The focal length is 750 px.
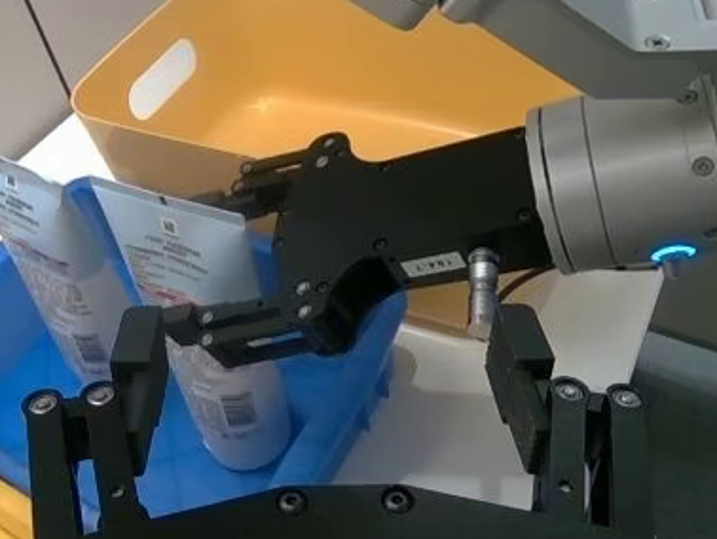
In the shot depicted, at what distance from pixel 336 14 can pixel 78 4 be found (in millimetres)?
260

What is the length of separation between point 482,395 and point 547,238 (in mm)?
212

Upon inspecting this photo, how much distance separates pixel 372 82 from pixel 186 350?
0.29 meters

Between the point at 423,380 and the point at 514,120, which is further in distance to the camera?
the point at 514,120

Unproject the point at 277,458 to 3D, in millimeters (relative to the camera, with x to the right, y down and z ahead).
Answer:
(-43, 99, 395)

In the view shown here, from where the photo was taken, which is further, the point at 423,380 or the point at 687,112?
the point at 423,380

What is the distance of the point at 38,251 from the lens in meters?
0.33

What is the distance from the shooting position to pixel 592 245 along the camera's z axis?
0.710ft

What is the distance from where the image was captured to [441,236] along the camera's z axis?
234 millimetres

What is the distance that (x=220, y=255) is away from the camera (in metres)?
0.29

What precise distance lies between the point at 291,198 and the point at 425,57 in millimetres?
268

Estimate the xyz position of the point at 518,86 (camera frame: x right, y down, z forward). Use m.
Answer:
(0.104, -0.120, 0.495)

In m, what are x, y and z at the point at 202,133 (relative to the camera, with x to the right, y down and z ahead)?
(-0.121, -0.105, 0.568)

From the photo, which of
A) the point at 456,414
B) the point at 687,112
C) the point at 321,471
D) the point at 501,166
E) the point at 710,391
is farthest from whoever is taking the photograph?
the point at 710,391

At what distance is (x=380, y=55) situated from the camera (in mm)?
518

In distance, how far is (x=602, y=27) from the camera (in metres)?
0.17

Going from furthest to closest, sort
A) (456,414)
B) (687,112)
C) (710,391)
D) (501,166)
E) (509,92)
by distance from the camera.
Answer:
(710,391)
(509,92)
(456,414)
(501,166)
(687,112)

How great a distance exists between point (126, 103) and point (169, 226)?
221 mm

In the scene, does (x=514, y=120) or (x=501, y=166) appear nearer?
(x=501, y=166)

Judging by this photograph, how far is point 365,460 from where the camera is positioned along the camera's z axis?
1.293 ft

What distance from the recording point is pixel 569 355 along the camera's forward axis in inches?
16.72

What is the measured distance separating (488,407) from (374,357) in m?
0.09

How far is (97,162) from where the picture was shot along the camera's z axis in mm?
568
